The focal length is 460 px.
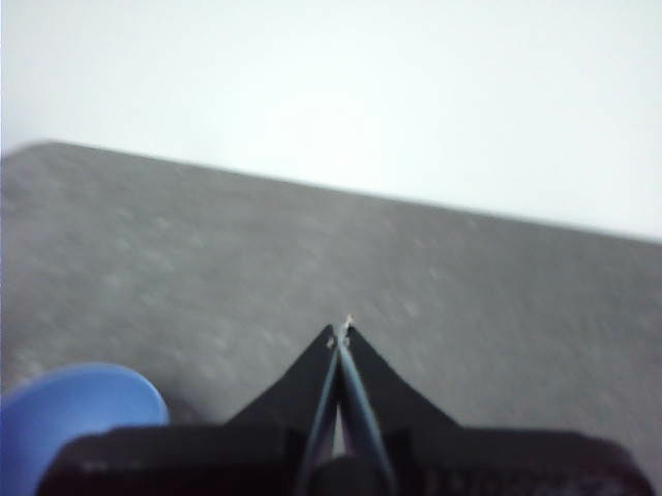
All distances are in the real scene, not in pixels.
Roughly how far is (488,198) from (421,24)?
0.29 meters

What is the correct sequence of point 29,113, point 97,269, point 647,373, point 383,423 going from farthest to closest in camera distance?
point 29,113
point 97,269
point 647,373
point 383,423

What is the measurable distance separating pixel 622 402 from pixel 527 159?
0.39 meters

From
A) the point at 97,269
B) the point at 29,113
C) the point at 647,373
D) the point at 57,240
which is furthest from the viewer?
the point at 29,113

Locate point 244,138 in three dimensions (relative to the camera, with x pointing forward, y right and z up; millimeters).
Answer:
(842, -171, 195)

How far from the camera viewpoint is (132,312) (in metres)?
0.56

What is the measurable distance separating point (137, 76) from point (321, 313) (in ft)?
1.88

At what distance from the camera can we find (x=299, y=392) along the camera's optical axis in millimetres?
90

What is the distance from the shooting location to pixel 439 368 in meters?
0.50

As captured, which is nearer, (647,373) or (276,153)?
(647,373)

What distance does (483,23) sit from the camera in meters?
0.64

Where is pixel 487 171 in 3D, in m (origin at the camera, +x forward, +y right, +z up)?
(0.754, 0.239, 0.122)

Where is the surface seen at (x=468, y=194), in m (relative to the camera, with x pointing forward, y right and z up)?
(0.785, 0.217, 0.087)

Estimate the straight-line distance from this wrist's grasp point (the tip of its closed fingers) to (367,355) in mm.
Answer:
26

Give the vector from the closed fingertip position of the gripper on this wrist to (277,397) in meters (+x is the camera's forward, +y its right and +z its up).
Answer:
(-0.045, -0.012, -0.003)

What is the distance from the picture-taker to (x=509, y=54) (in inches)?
25.58

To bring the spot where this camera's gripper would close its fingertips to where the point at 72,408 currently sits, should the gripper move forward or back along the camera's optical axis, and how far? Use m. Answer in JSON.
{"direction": "forward", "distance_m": 0.268}

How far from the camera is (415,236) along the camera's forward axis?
2.335 ft

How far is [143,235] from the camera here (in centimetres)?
68.9

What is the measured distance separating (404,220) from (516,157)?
0.20 metres

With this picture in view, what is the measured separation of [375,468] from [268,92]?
77.2 centimetres

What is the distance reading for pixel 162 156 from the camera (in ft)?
2.99

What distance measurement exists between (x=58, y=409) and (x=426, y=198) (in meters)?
0.61

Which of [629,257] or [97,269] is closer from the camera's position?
[97,269]

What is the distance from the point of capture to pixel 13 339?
516mm

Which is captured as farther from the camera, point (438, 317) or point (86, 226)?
point (86, 226)

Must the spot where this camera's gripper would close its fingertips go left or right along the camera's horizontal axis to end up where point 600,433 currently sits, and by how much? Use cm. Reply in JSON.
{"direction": "right", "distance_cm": 24.9}
